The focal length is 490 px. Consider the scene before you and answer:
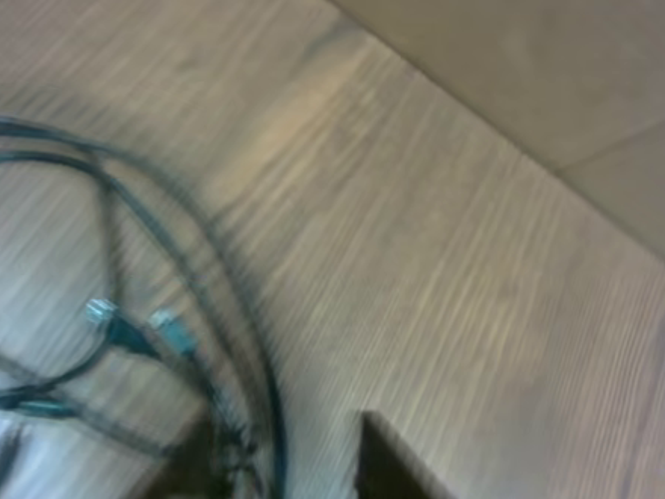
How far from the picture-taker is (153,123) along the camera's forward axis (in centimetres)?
30.3

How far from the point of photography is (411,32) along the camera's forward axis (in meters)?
0.374

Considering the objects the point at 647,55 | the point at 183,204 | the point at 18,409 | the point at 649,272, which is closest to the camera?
the point at 18,409

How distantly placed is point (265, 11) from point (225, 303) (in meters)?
0.215

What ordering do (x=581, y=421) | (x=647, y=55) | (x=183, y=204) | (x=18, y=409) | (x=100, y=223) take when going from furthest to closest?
1. (x=581, y=421)
2. (x=647, y=55)
3. (x=183, y=204)
4. (x=100, y=223)
5. (x=18, y=409)

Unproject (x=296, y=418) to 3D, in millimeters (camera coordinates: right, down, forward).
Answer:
(-22, 102, 294)

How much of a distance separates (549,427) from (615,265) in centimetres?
15.6

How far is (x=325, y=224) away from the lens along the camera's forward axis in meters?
0.333

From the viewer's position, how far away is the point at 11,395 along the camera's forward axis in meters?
0.239

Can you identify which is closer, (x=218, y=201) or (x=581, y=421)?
(x=218, y=201)

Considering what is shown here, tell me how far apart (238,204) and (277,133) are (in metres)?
0.060

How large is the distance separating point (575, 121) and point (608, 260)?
12.6cm

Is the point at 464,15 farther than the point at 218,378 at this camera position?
Yes

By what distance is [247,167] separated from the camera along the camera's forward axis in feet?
1.052

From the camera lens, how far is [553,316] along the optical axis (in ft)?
1.281

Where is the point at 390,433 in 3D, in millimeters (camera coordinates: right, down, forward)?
(37, 118, 316)

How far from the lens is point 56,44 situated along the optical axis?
0.953 ft

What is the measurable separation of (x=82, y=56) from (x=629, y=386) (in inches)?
18.38

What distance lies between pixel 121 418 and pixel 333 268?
0.156m

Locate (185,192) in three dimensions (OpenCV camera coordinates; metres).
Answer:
(-0.092, -0.035, 0.301)

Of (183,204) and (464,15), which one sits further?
(464,15)

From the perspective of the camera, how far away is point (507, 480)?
0.341 meters

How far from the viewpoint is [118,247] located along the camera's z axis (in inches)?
10.91
